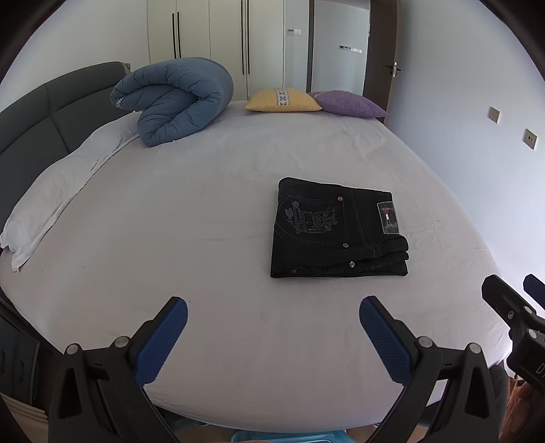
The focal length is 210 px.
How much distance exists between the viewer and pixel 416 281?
0.289m

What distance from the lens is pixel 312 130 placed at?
758mm

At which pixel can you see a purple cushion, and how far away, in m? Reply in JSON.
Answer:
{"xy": [347, 104], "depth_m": 0.919}

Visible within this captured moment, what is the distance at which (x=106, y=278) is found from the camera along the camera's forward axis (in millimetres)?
302

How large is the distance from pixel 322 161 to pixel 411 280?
40.8 cm

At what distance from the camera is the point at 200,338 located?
24.4cm

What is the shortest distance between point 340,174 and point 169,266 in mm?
450

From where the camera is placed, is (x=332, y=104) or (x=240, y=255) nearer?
(x=240, y=255)

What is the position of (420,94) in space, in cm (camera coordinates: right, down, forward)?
(149.6, -143.5, 139.1)

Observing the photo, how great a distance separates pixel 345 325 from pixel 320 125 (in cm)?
81.0

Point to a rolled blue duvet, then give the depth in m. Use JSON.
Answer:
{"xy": [174, 99], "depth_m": 0.730}

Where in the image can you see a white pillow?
(58, 187)

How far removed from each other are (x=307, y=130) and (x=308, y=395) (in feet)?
2.717

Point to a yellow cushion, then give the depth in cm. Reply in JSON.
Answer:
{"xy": [283, 101], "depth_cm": 94.9}

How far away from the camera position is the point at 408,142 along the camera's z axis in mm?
1832

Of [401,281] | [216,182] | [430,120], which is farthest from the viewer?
[430,120]

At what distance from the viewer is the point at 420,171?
0.543 m

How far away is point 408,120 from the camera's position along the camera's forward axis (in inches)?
67.72

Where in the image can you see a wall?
(477,136)

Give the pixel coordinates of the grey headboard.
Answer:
[41, 116]

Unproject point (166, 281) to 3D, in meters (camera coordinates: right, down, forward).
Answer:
(-0.174, 0.074, 0.307)

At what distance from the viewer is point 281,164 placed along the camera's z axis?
553mm

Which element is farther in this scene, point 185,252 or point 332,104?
point 332,104
